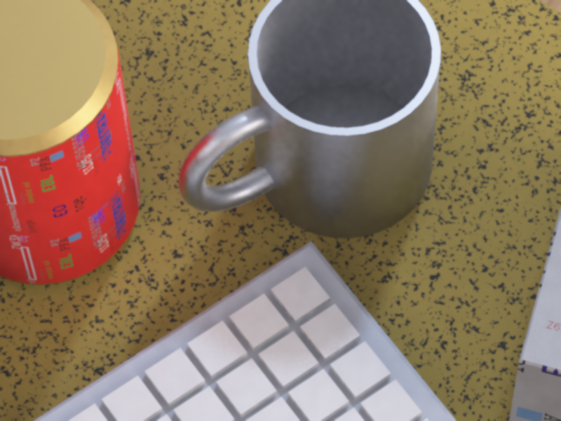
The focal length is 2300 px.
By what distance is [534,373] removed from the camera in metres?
0.791

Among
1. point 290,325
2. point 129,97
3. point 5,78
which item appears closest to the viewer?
point 5,78

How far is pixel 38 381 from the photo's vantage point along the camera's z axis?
2.850 ft

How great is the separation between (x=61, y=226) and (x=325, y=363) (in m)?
0.110

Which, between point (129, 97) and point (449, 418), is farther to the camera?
point (129, 97)

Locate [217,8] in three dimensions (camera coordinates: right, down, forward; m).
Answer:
(-0.026, -0.083, 0.944)

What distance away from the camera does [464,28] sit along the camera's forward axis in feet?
3.073

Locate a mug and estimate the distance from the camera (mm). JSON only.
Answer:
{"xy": [334, 88], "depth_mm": 920}

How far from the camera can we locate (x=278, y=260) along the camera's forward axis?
89.0 centimetres

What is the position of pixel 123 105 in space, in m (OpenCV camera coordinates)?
(-0.057, -0.038, 0.831)

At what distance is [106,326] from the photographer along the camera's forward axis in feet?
2.882

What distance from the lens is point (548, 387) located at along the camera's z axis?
79.8 cm

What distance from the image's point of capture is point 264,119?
83.9cm

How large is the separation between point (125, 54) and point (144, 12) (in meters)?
0.021

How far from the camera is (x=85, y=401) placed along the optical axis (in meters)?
0.849

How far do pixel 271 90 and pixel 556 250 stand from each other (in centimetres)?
14.6

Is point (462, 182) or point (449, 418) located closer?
point (449, 418)

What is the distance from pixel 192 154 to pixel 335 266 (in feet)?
0.274
